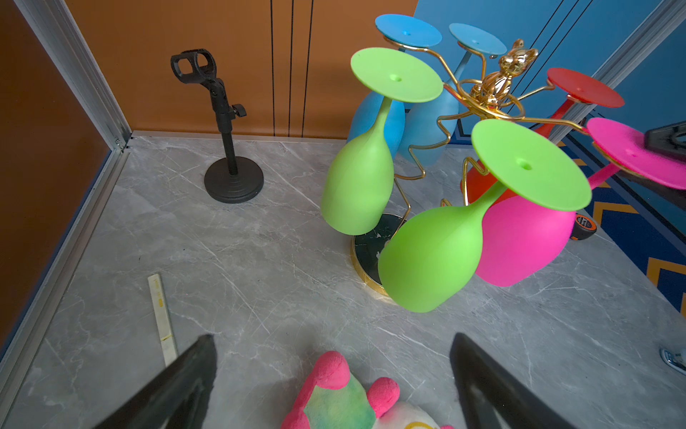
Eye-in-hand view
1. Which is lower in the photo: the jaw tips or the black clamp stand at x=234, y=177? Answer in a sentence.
The jaw tips are lower in the photo.
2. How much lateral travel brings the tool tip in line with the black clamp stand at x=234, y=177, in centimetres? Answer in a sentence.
To line the gripper up with the black clamp stand at x=234, y=177, it needs to move 19.1 cm to the left.
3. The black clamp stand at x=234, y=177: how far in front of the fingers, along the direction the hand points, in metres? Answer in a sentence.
In the gripper's forward direction, the gap from the tips to the black clamp stand at x=234, y=177 measures 0.390 m.
